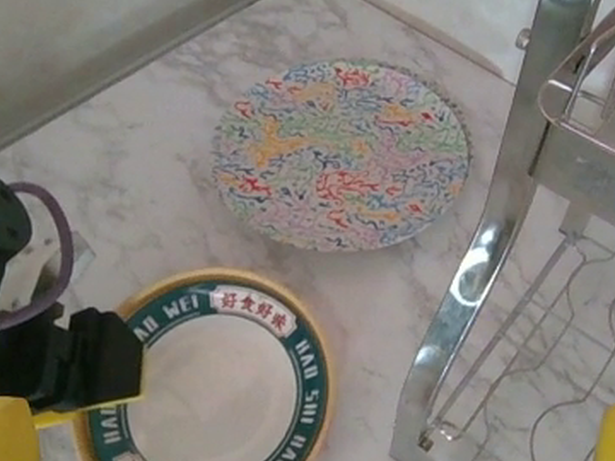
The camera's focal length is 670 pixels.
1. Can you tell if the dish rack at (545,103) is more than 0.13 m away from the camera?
Yes.
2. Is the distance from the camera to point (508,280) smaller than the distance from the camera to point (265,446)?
No.
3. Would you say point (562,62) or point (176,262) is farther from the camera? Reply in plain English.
Probably point (176,262).
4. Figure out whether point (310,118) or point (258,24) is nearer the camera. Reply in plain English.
That would be point (310,118).
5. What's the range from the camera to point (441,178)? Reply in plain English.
Looks like 0.640 m.
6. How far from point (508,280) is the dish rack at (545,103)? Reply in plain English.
About 0.393 m.
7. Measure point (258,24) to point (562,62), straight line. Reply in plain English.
It's about 0.626 m.
